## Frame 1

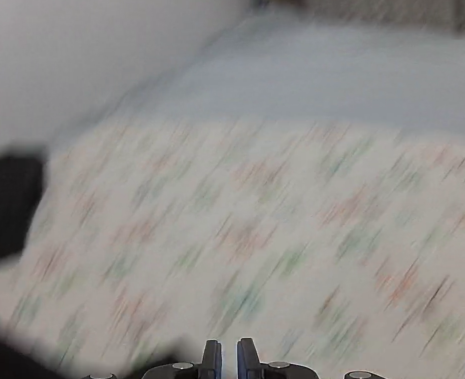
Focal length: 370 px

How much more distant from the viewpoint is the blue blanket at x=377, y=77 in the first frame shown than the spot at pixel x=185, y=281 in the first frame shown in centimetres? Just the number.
30.4
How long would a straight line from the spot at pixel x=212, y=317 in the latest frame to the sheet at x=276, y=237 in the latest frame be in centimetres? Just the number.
8.5
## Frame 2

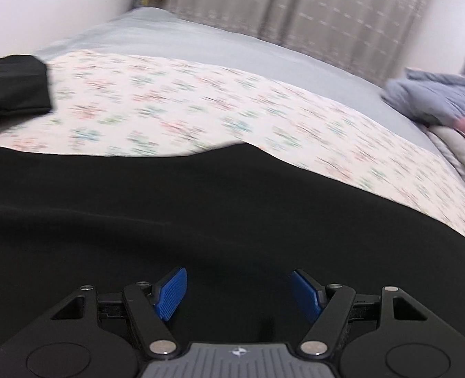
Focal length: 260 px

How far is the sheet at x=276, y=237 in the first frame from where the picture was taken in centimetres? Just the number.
28.8
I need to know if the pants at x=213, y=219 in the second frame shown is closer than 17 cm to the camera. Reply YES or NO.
NO.
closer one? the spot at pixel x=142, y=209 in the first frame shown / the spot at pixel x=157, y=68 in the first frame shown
spot at pixel x=142, y=209 in the first frame shown
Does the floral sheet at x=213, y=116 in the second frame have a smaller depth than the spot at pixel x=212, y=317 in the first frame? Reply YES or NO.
NO.
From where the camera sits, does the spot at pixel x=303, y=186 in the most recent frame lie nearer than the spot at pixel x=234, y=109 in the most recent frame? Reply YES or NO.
YES.
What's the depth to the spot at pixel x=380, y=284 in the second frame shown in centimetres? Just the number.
20.6
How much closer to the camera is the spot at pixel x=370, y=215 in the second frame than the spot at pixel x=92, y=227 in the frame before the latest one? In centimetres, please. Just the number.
9.3
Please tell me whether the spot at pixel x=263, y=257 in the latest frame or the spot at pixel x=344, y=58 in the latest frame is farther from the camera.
spot at pixel x=344, y=58 in the latest frame
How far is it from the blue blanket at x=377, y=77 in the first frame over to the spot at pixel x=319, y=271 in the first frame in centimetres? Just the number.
45.0
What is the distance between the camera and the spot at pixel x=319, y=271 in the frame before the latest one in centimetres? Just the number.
24.8
